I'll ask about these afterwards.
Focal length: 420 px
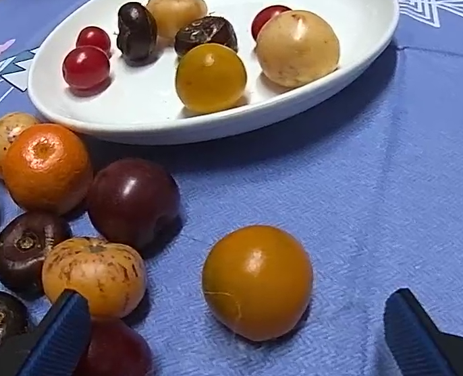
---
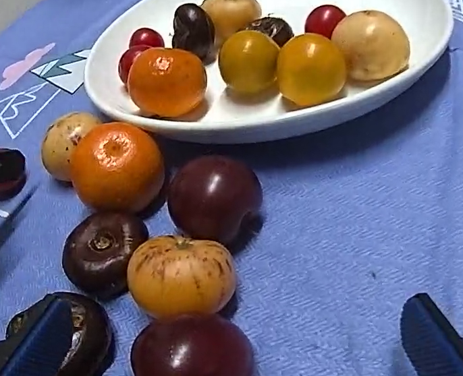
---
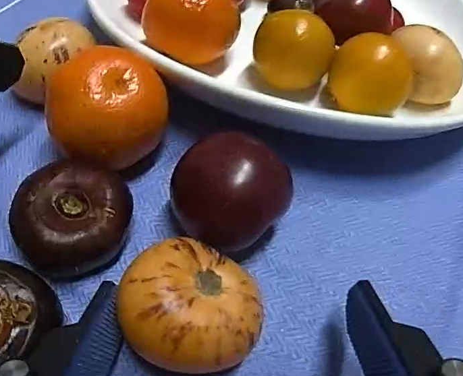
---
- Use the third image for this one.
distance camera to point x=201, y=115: 18.6cm
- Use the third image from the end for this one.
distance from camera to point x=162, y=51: 28.6cm
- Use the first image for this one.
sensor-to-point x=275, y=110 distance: 18.3cm
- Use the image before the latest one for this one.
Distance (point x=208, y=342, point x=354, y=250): 7.7cm
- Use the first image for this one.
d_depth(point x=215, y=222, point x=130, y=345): 6.2cm
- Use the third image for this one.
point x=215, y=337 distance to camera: 9.8cm
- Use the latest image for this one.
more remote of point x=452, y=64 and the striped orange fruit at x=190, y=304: Point x=452, y=64
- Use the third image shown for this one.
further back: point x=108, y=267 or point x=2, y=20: Point x=2, y=20
